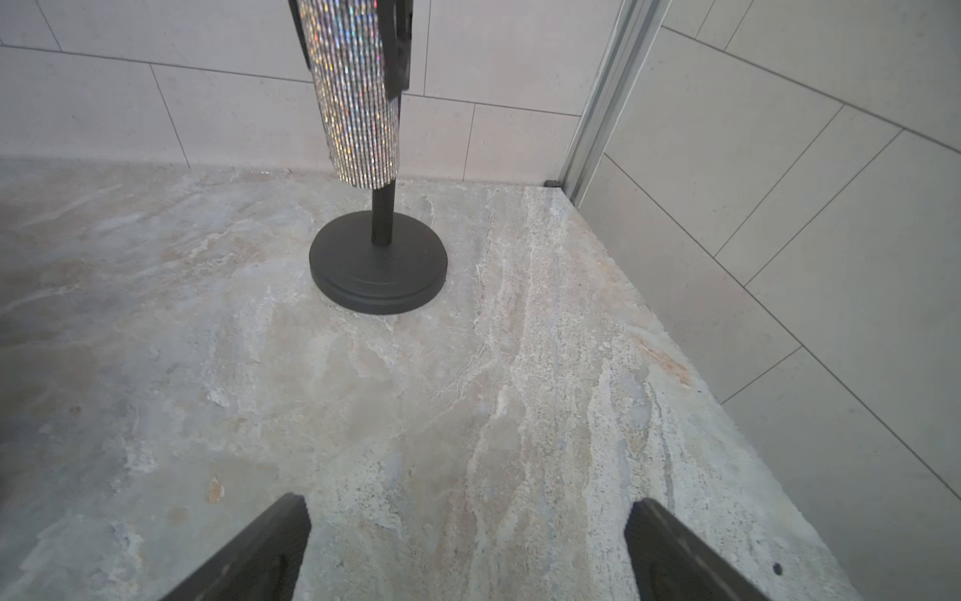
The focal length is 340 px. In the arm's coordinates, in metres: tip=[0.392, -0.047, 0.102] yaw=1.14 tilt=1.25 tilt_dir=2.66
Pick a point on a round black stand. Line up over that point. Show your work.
Round black stand: pixel (380, 271)
Spot straight below the gripper: (441, 576)
Offset right in the picture ≈ -0.060 m
Offset up in the picture ≈ 0.175 m
Picture right, in the arm's axes = (cos(yaw), sin(yaw)) = (cos(1.14), sin(1.14)) = (0.418, 0.909)
Picture up, in the arm's axes = (-sin(yaw), cos(yaw)) = (-0.909, 0.418)
Move = offset right × picture right + offset up × picture up = -0.060 × (0.418, 0.909) + 0.175 × (-0.909, 0.418) = (-0.184, 0.019) m
Target = tip + move = (0.392, -0.047) + (-0.184, 0.019) = (0.208, -0.028) m
Distance to move = √((-0.184)² + 0.019²) = 0.185 m
Lined up before moving (within 0.02 m)? 0.185 ≥ 0.02, so no
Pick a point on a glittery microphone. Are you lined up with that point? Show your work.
Glittery microphone: pixel (359, 92)
Spot straight below the gripper: (441, 576)
Offset right in the picture ≈ -0.064 m
Offset up in the picture ≈ 0.162 m
Picture right, in the arm's axes = (cos(yaw), sin(yaw)) = (cos(1.14), sin(1.14)) = (0.418, 0.909)
Picture up, in the arm's axes = (-sin(yaw), cos(yaw)) = (-0.909, 0.418)
Move = offset right × picture right + offset up × picture up = -0.064 × (0.418, 0.909) + 0.162 × (-0.909, 0.418) = (-0.174, 0.010) m
Target = tip + move = (0.392, -0.047) + (-0.174, 0.010) = (0.218, -0.037) m
Distance to move = √((-0.174)² + 0.010²) = 0.174 m
Lined up (within 0.02 m)? 0.174 ≥ 0.02, so no
